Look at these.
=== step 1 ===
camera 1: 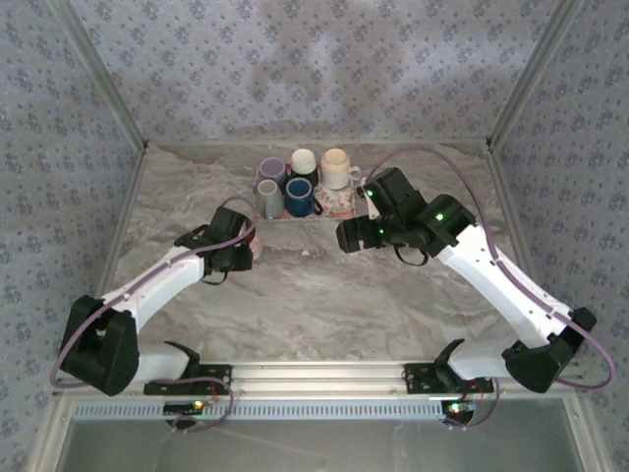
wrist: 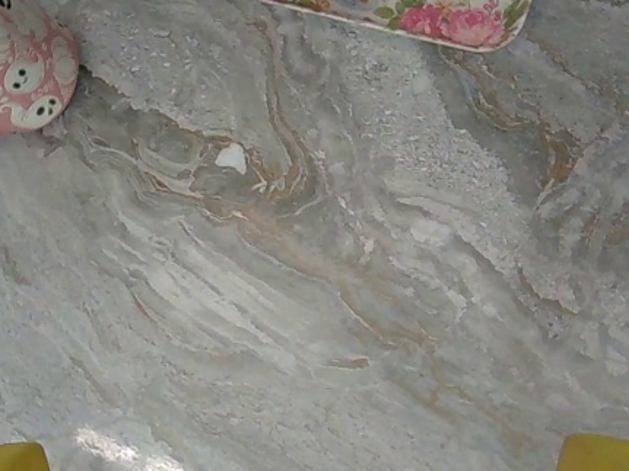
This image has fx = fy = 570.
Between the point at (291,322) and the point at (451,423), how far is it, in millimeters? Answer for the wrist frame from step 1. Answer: 110 mm
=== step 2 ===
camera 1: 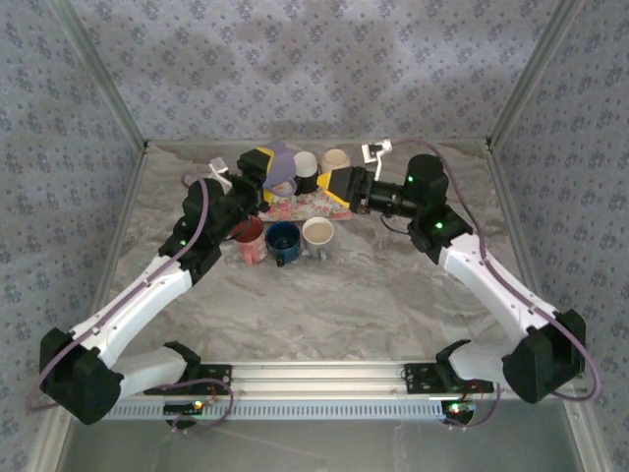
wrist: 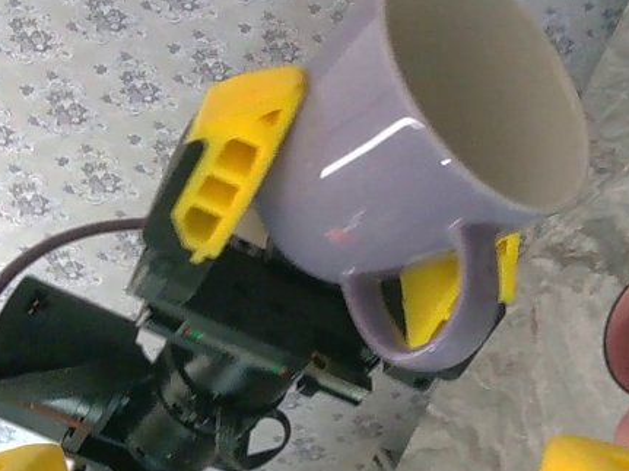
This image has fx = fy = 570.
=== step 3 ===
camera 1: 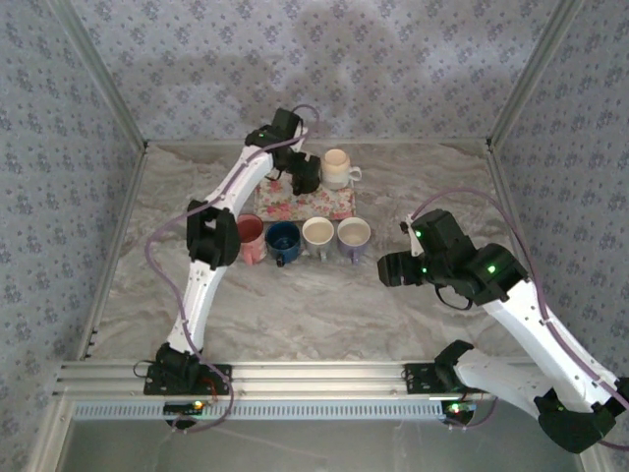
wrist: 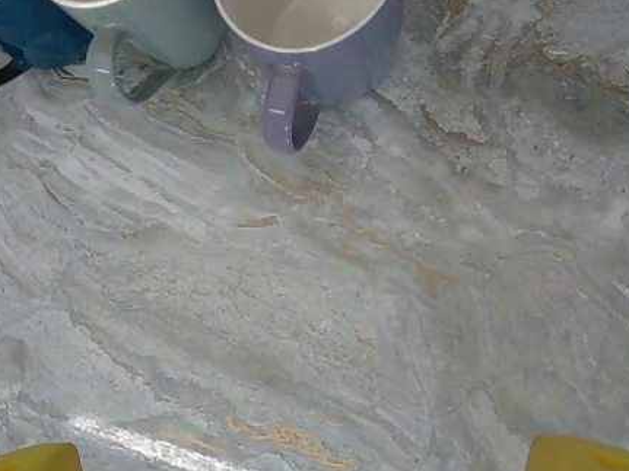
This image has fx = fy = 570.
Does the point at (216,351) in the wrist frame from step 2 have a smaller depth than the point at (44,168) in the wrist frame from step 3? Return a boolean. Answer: true
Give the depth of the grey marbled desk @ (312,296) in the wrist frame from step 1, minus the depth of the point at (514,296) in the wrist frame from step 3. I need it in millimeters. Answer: 47 mm
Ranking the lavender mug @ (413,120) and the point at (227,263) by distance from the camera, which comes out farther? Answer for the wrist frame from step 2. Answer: the point at (227,263)
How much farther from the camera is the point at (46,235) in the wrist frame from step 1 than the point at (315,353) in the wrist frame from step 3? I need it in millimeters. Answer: 66 mm
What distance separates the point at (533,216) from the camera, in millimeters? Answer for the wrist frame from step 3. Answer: 305 mm
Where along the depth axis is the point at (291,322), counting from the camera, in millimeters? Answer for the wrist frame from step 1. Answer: 348 mm
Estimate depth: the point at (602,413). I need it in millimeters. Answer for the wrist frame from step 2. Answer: 487 mm
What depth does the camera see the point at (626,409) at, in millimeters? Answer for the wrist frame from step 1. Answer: 314 mm
